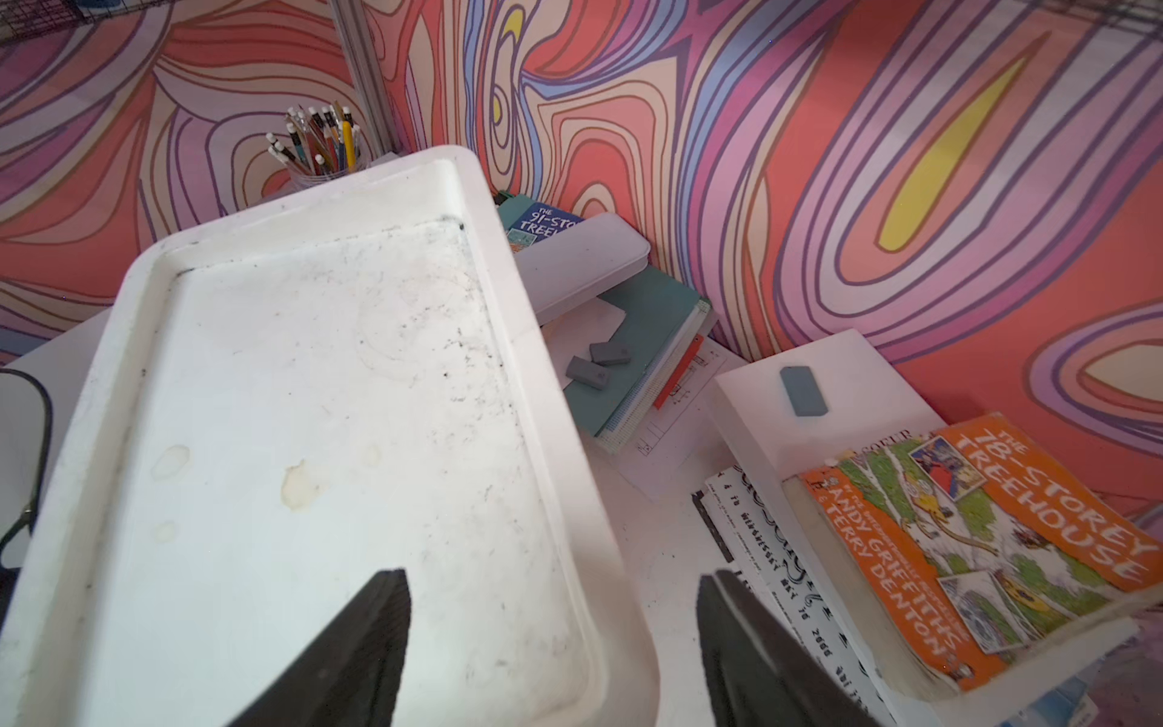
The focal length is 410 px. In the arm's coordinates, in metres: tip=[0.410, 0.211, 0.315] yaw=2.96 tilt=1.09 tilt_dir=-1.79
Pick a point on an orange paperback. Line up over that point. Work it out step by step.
Orange paperback: at (991, 551)
Going straight down, the gripper lands at: (553, 622)
Offset right in the image ≈ 0.298 m
Offset up in the image ≈ 0.052 m
Image right, in the arm's axes = (cos(yaw), sin(yaw)) = (cos(2.96), sin(2.96)) = (-0.984, 0.181)
Image up, in the arm's axes = (-sin(yaw), cos(yaw)) = (-0.181, -0.984)
Move = offset right * image right + offset up * image up = 0.298 * (-0.984, 0.181) + 0.052 * (-0.181, -0.984) = (-0.303, 0.003) m
New position = tip + move = (0.410, 0.211) + (-0.303, 0.003) = (0.107, 0.214) m
Distance to move = sqrt((-0.303)^2 + 0.003^2) = 0.303 m
Lined up before moving (within 0.02 m)? 0.303 >= 0.02, so no
